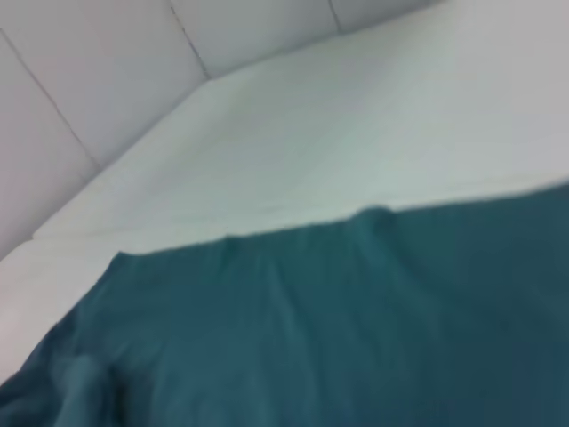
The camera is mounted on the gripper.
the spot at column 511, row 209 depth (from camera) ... 0.423 meters
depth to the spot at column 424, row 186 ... 0.509 meters
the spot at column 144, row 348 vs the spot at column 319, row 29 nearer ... the spot at column 144, row 348
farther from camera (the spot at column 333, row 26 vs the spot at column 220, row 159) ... the spot at column 333, row 26
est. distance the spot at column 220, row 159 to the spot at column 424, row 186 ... 0.411 meters
